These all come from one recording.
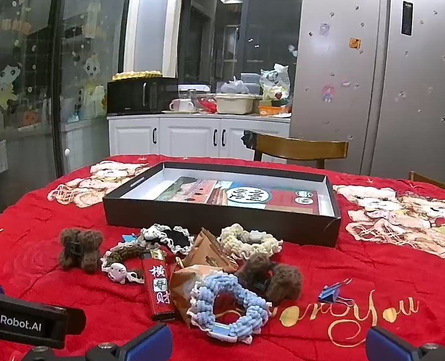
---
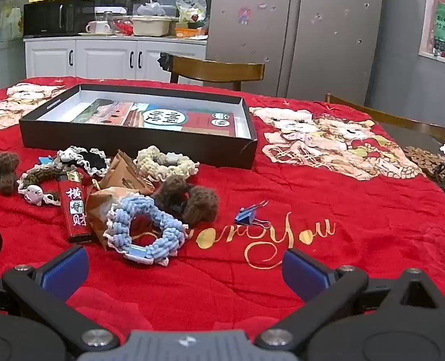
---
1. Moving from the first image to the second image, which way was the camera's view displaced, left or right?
right
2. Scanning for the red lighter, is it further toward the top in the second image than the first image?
yes
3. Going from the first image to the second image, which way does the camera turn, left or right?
right
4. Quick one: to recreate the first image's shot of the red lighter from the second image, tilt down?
no
